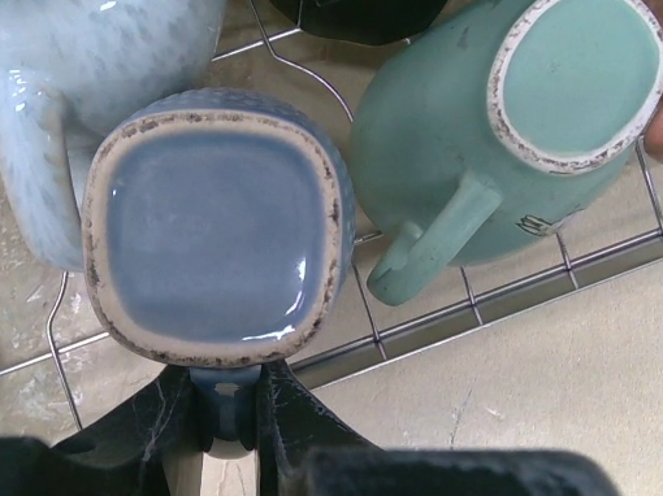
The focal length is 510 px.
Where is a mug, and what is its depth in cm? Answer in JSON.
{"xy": [492, 129], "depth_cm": 12.1}
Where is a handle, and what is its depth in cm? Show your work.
Pixel: (416, 257)
Edges: (375, 295), (485, 185)
Span in pixels = sqrt((485 - 375)^2 + (295 - 185)^2) = 156 px
Actual span ≈ 4.5 cm
Distance from the camera = focal length * actual span / span in pixels = 510 * 4.5 / 156 = 14.7 cm
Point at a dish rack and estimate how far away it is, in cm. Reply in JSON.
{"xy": [378, 348], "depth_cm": 22.8}
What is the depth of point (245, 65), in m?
0.227
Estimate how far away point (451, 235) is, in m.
0.134
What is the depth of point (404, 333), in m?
0.229
